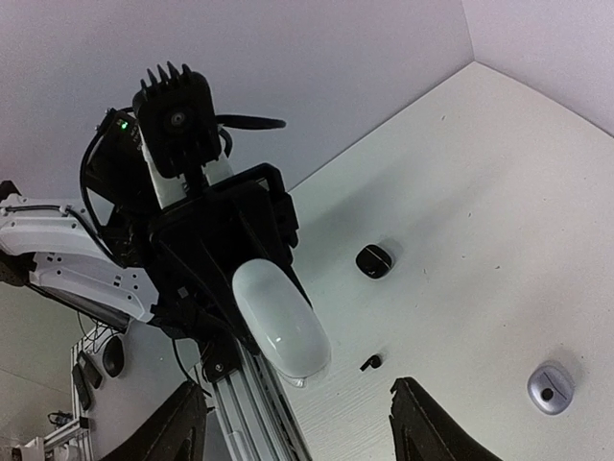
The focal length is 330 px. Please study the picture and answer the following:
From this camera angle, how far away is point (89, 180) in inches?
8.73

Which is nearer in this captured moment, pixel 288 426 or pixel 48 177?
pixel 288 426

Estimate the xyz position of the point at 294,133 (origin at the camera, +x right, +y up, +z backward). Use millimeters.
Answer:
(-12, 185, -605)

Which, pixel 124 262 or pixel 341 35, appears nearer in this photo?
pixel 124 262

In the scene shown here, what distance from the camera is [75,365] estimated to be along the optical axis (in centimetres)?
71.0

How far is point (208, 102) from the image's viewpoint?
0.14 m

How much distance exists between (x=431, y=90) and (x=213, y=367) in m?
0.71

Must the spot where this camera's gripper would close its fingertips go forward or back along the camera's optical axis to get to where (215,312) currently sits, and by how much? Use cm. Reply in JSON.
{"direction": "forward", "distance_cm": 9.1}

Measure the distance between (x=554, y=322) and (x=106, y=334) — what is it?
910 mm

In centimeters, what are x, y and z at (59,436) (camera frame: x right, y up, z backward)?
(-63.4, -54.1, -59.1)

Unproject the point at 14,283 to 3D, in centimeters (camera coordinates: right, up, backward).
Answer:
(-39.0, -7.2, -33.0)

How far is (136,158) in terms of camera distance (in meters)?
0.21

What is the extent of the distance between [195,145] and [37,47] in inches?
17.19

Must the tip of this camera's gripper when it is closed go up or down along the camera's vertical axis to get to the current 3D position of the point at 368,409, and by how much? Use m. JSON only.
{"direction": "down", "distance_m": 0.185}

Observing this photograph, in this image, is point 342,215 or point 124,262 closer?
point 124,262

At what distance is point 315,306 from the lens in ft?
1.69

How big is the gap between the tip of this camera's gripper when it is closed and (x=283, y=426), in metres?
0.41

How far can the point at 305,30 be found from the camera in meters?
0.48

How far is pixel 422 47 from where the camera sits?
1.891 ft

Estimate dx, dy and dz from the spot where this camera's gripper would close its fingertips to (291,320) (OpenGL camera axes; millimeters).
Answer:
(-3, 21, -19)

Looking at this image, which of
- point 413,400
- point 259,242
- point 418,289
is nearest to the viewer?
point 413,400

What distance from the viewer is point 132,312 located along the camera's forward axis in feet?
1.42

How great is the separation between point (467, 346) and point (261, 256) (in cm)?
34.6

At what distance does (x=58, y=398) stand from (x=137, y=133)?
1919mm

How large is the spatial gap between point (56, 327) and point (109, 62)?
45.91 inches

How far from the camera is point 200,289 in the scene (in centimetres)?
18.9

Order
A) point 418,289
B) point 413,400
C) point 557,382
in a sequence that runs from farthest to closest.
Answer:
1. point 418,289
2. point 557,382
3. point 413,400
